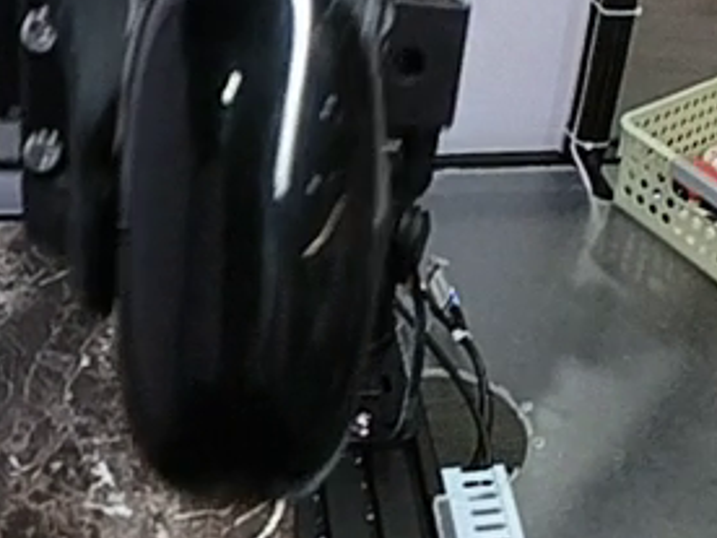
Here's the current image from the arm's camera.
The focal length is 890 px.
Is pixel (274, 331) further away from the camera than pixel (650, 198)? (yes/no) no
How far away does pixel (172, 380) sit from the point where this was shot? 7.2 centimeters
What is the distance between the camera and pixel (609, 346)? 62.0 centimeters
Guess how far pixel (287, 510) is from the lens. 49.7 centimeters
Estimate the real-world distance between pixel (287, 510) and pixel (9, 289). 27.1 centimeters
Which is nearer to the camera, would you say: pixel (9, 289) or pixel (185, 352)? pixel (185, 352)
Taking depth into account, what's the distance between pixel (609, 346) and pixel (185, 352)? 58.4 centimeters
